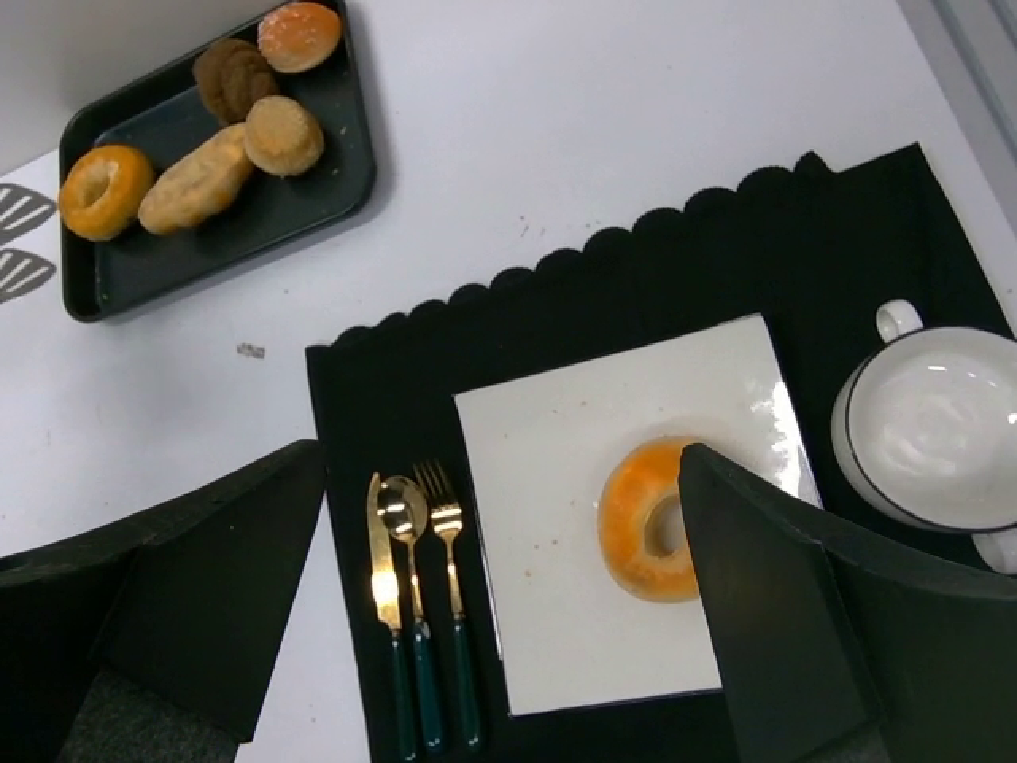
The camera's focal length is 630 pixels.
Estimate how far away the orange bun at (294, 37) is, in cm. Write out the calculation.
Real size ≈ 7.2 cm
Opposite edges: (259, 37), (340, 37)
Size in pixels = 340 - 259 = 81 px
Depth = focal length · real size / size in pixels = 630 · 7.2 / 81 = 56.0 cm
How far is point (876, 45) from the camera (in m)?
0.418
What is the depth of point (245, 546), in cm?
11.0
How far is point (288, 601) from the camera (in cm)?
12.8
